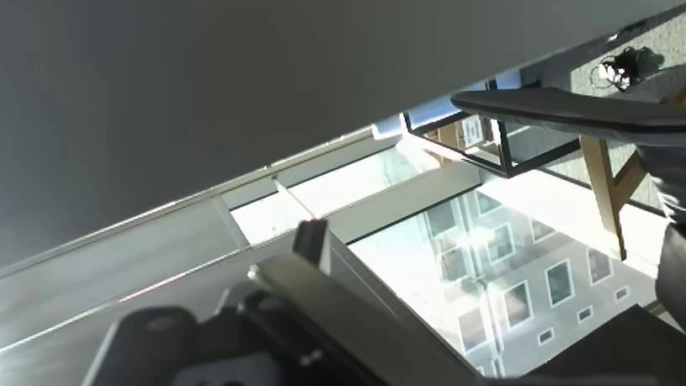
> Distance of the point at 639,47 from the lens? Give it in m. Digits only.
1.99
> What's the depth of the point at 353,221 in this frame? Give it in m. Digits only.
3.60
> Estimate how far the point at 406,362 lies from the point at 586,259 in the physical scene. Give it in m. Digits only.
3.68
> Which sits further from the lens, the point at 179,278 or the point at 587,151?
point at 179,278
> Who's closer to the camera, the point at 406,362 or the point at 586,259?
point at 406,362
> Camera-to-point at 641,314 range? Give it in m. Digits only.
1.82
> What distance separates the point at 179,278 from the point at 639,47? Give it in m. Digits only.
2.75
